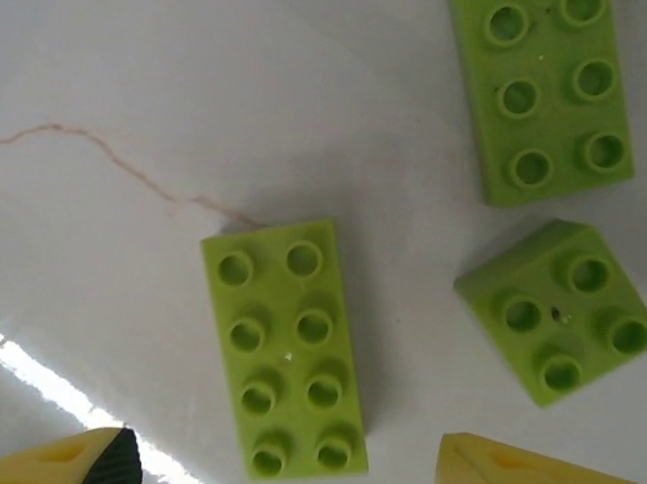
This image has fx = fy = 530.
[request] For this image, determine the depth of the small four-stud lime brick near (560, 312). [centimetres]
[reply] about 12.5 centimeters
[request] distance camera the lime green eight-stud lego brick near (284, 350)
[centimetres]
[reply] about 12.7 centimeters
[request] What distance separates the surface at (201, 223) from the camera (centimetres)?
[reply] about 14.2 centimeters
[request] How far is the surface at (534, 426) from where the picture was taken (centimetres)?
[reply] about 14.6 centimeters
[request] Quick one: depth of the surface at (170, 23) (centimetres)?
[reply] about 13.7 centimeters
[request] What's the depth of the surface at (642, 404) in this frame (centimetres)?
[reply] about 14.4 centimeters
[request] Say whether the surface at (50, 390) is located less than 26 centimeters from the camera that shot this. Reply YES or NO.
[reply] YES
[request] What depth does the camera see the surface at (67, 26) at (centimetres)?
[reply] about 13.7 centimeters
